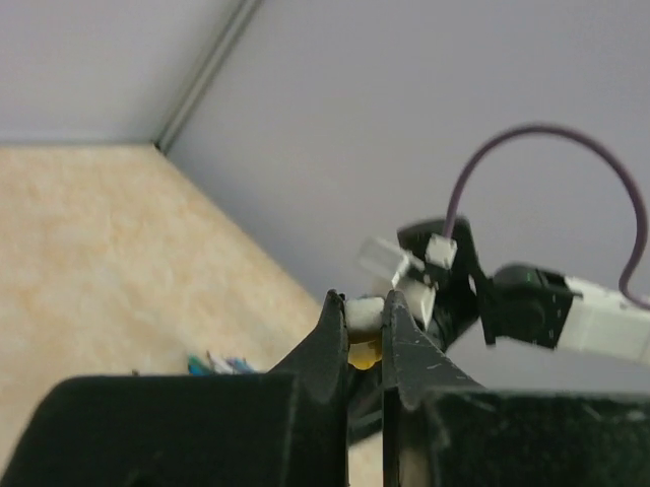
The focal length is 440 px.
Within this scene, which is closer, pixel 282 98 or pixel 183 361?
pixel 183 361

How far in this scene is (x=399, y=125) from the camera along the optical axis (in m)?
0.728

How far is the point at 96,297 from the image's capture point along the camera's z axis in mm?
505

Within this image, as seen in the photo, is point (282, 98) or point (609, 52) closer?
point (609, 52)

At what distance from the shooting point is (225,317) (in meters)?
0.607

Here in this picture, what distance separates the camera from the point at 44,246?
514 mm

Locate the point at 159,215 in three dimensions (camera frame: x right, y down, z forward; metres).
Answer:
(-0.245, -0.042, 0.684)

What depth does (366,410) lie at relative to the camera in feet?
1.171

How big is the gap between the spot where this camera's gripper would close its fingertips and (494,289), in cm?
27.1

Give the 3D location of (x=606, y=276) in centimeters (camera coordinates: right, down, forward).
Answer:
(45.2, 5.3, 65.8)

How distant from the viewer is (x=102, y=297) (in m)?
0.508

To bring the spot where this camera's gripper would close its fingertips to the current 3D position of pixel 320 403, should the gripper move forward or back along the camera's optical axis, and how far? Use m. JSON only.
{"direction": "back", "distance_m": 0.106}

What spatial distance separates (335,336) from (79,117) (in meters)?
0.722

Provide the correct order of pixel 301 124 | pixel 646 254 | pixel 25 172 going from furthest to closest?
pixel 301 124 → pixel 646 254 → pixel 25 172

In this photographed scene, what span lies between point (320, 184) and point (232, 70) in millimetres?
261

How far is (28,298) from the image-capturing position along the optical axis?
45.5cm

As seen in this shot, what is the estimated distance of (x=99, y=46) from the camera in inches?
24.45

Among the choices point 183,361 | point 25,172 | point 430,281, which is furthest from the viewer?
point 25,172

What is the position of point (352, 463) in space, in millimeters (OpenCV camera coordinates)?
(36, 275, 546)

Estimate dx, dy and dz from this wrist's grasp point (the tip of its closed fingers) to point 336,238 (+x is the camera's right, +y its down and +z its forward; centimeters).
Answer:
(0.7, -2.8, 66.2)

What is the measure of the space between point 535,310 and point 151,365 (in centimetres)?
38.9

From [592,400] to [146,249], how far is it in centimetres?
63.5

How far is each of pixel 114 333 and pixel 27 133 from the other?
1.119 feet

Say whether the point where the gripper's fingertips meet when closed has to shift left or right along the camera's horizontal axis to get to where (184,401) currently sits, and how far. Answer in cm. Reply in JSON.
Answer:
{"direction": "left", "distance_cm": 2.6}

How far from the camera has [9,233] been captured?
0.499 metres

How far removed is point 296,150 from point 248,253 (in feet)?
0.671

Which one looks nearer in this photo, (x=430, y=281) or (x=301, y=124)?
(x=430, y=281)
